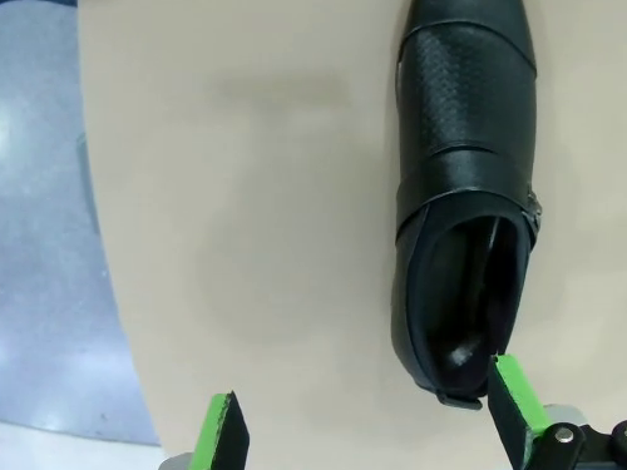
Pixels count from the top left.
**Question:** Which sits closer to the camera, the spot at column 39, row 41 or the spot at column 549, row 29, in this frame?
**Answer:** The spot at column 549, row 29

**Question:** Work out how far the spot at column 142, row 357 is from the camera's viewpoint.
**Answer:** 34.3cm

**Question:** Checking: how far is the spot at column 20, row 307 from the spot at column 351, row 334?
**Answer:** 156.3cm

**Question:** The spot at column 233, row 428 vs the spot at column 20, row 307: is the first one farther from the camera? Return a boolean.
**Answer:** False

